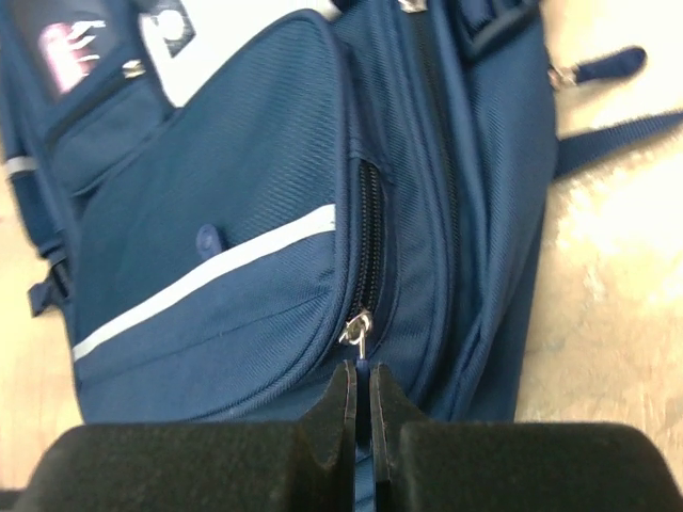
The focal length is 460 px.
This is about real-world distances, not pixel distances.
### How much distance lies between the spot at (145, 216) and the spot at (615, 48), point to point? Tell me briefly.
roughly 9.6 inches

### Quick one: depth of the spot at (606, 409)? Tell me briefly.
I'd estimate 7.9 inches.

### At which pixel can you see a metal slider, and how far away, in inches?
(356, 330), 6.0 inches

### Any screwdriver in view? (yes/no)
No

